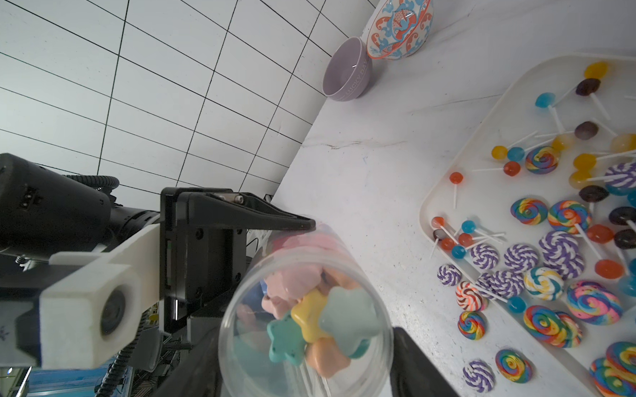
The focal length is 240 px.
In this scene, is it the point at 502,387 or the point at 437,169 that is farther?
the point at 437,169

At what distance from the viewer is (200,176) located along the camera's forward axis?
0.660 metres

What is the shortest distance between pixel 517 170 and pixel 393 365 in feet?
0.877

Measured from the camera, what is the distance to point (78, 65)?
17.69 inches

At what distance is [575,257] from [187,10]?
2.212 ft

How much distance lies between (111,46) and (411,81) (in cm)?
57.1

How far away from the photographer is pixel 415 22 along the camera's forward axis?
436mm

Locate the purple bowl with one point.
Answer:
(345,70)

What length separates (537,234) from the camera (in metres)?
0.244

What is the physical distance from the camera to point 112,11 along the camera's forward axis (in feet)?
1.419

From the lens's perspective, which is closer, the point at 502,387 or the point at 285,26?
the point at 502,387

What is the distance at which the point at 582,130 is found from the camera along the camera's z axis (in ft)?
0.768

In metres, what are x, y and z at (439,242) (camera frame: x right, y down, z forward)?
(0.153, 0.053, 0.310)

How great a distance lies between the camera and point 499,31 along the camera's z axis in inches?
12.81

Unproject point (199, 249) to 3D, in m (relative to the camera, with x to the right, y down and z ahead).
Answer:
(-0.084, 0.034, 0.165)

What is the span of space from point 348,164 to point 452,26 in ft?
0.846

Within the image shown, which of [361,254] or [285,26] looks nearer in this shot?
[361,254]

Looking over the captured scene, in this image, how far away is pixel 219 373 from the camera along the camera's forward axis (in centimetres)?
8.1
